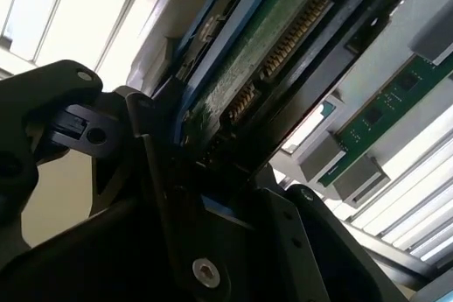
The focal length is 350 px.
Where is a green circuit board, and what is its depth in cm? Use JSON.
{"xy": [420, 74], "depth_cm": 21.8}
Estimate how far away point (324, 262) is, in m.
0.10
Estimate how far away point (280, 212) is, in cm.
9.6
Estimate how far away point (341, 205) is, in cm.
30.5
